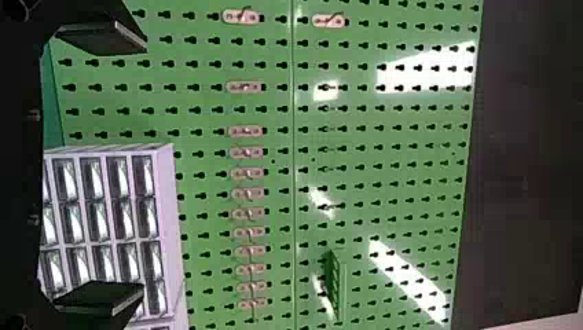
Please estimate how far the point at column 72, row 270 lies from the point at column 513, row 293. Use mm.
1312
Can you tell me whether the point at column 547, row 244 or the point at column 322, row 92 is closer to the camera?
point at column 322, row 92
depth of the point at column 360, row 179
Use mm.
767
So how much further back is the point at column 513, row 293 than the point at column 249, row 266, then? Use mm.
289
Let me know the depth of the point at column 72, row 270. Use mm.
528
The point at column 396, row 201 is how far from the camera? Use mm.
803
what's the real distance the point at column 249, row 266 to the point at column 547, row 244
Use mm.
1036
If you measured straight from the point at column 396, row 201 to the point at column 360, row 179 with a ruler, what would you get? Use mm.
128
